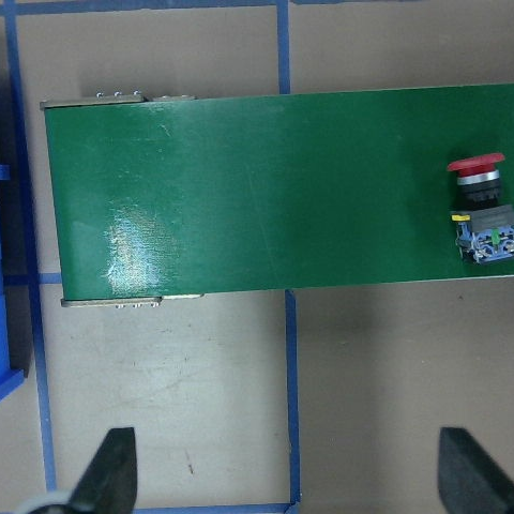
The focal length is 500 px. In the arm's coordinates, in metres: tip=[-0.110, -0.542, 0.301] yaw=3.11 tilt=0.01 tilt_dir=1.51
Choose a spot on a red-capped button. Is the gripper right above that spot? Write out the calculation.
Red-capped button: pixel (481, 209)
Spot straight below the gripper: (267, 282)
Gap right in the picture ≈ 0.159 m
Gap up in the picture ≈ 0.069 m
Picture right, in the arm's axes = (cos(yaw), sin(yaw)) = (cos(3.11), sin(3.11)) = (-1.000, 0.032)
Picture up, in the arm's axes = (-sin(yaw), cos(yaw)) = (-0.032, -1.000)
Move = gap right · picture right + gap up · picture up = 0.159 · (-1.000, 0.032) + 0.069 · (-0.032, -1.000) = (-0.161, -0.064) m
Target = tip + move = (-0.110, -0.542) + (-0.161, -0.064) = (-0.271, -0.606) m
Length of the move = √((-0.161)² + (-0.064)²) = 0.173 m
Lined up (within 0.02 m)? 0.173 ≥ 0.02, so no
